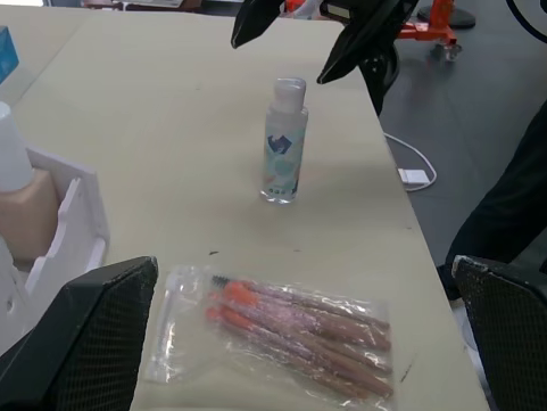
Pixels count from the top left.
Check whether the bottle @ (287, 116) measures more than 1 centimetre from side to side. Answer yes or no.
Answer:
Yes
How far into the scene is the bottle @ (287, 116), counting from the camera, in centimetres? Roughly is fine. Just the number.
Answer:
32
